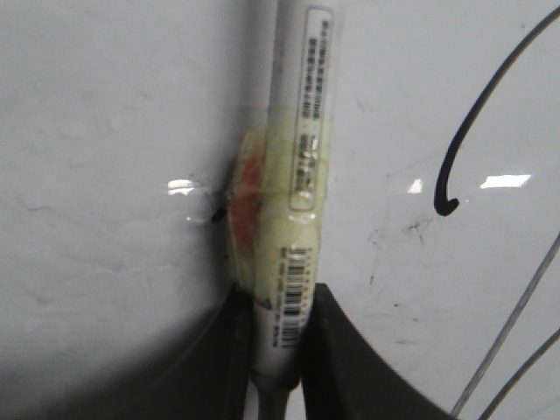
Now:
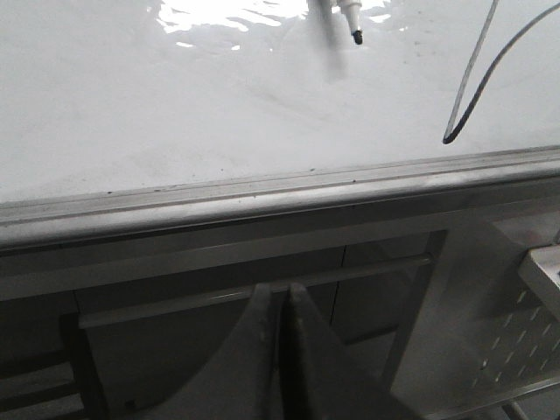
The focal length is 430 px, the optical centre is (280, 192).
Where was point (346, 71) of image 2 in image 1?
out of view
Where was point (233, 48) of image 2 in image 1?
out of view
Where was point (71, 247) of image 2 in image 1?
out of view
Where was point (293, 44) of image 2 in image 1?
out of view
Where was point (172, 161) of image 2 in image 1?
out of view
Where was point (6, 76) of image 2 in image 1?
out of view
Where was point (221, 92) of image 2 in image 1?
out of view
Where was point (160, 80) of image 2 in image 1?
out of view
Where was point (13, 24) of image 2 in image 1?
out of view
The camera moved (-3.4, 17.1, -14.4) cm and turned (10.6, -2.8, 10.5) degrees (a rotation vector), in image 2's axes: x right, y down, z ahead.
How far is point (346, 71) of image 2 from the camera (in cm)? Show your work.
Same point in image 1: out of view, so can't triangulate
Depth by eye ≈ 24.9 cm
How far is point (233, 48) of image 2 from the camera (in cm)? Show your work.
Same point in image 1: out of view, so can't triangulate
Depth by eye ≈ 23.3 cm
